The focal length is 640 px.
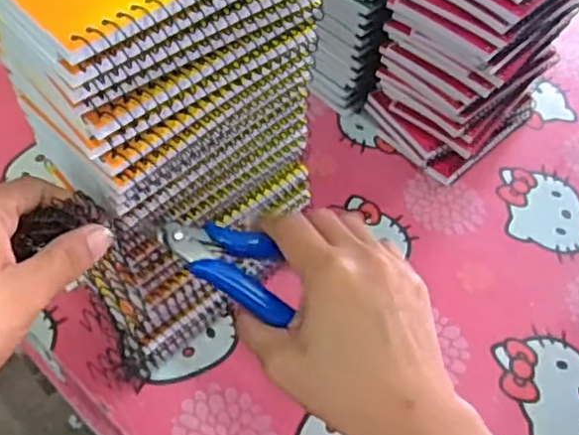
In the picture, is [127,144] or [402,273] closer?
[127,144]

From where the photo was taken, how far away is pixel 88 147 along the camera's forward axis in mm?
262

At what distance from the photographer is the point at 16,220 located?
268 mm

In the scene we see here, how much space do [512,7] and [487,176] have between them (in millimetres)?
186

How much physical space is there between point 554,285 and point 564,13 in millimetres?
214

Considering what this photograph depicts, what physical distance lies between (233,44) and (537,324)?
0.329 m

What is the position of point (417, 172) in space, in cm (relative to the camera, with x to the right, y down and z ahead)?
(11.2, -4.1, 55.9)

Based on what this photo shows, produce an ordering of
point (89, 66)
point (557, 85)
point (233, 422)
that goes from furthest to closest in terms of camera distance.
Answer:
point (557, 85) → point (233, 422) → point (89, 66)

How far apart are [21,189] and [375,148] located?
36.0 centimetres

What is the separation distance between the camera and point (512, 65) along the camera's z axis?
469 mm

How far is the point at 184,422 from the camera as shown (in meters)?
0.427

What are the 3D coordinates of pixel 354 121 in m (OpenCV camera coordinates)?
(0.060, -0.090, 0.585)

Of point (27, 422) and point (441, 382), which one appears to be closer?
point (441, 382)

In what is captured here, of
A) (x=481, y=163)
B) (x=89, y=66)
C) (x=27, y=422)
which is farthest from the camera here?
(x=27, y=422)

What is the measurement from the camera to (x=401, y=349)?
0.939 ft

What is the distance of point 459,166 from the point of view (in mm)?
552

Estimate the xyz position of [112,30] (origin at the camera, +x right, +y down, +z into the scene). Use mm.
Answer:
(-63, -67, 219)

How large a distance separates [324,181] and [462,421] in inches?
11.31

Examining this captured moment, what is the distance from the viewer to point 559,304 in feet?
1.626

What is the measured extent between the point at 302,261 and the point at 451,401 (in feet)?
0.286

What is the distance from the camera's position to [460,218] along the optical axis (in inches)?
20.91

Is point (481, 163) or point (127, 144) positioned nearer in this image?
point (127, 144)

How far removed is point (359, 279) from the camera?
0.936ft
